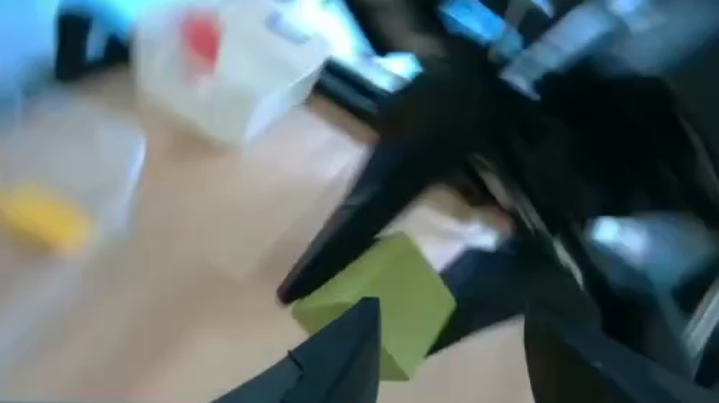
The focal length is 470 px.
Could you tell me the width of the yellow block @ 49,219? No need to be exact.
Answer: 3 centimetres
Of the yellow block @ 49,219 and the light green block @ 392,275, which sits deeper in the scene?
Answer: the yellow block
